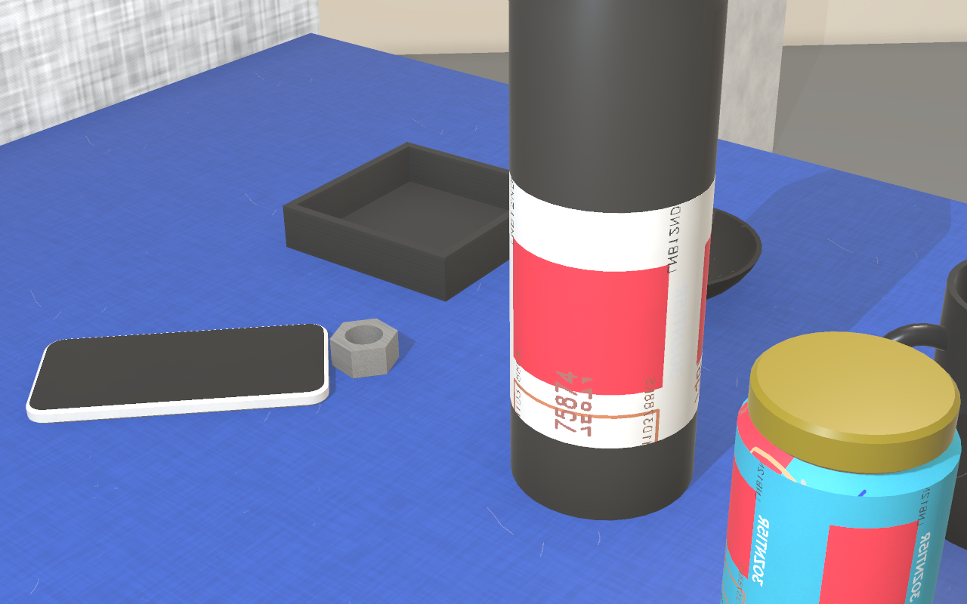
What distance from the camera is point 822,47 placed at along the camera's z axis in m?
3.544

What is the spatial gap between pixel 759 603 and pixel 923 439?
85 mm

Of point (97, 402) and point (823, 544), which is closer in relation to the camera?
point (823, 544)

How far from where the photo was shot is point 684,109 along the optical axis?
542mm

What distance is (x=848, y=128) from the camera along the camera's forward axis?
306.2cm

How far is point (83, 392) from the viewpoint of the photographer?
2.349 feet

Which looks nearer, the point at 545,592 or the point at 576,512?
the point at 545,592

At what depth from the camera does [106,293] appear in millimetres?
827

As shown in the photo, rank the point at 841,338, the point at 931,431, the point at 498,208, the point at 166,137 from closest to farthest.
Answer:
the point at 931,431, the point at 841,338, the point at 498,208, the point at 166,137

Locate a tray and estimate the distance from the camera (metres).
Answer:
(412, 211), 0.914 metres

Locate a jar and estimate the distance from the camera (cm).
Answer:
(841, 474), 43.5 cm

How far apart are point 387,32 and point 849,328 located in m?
2.849

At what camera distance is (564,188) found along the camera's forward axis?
55.7cm

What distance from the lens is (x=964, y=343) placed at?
57.6cm

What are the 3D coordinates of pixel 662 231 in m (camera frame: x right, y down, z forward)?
(0.073, -0.029, 0.564)

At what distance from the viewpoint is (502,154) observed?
100.4 centimetres

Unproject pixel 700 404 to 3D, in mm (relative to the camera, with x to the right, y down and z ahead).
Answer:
(112, 53, 714)

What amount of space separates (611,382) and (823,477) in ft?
0.551

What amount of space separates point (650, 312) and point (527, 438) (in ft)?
0.304
